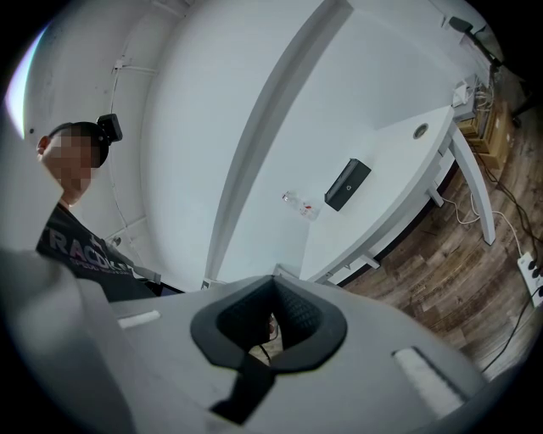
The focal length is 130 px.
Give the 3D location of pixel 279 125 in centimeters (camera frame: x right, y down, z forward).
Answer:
(4.2, -59.6, 75.6)

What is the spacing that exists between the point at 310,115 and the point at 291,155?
0.956 ft

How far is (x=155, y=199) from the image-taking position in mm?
1354

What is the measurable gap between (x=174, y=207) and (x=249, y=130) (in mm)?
1180

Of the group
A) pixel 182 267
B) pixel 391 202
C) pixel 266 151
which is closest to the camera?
pixel 391 202

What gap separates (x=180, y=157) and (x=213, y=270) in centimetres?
150.3

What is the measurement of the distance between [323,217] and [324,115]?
0.641 metres

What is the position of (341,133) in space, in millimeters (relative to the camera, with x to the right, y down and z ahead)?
(426, -504, 669)

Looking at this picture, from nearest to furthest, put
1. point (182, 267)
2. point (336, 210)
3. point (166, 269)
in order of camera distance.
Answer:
point (336, 210) < point (182, 267) < point (166, 269)

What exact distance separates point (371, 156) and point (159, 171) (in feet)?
6.154

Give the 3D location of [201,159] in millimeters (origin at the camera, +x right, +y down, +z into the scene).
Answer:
(-556, -422, 878)

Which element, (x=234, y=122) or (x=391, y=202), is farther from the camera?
(x=234, y=122)

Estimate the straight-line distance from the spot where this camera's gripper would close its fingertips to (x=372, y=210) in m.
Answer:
0.378

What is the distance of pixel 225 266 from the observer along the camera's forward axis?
152.2 cm

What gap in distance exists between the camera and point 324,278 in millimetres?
448

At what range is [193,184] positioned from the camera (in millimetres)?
1004

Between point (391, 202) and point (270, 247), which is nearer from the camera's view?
point (391, 202)

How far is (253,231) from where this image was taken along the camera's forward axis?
1162 mm

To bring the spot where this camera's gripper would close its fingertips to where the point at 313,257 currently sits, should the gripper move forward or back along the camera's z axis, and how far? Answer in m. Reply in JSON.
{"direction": "forward", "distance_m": 0.440}

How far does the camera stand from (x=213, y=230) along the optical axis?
45.25 inches

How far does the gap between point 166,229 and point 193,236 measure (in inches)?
26.13

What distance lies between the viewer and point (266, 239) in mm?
1150

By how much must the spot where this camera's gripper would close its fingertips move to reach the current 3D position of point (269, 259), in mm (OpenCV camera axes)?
(-32, 407, 1139)

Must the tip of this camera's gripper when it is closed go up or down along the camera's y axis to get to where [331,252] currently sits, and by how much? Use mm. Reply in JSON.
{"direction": "down", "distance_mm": 85}

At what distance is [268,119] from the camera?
76.1 cm

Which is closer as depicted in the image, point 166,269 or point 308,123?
point 308,123

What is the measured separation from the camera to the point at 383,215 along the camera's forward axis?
0.911 ft
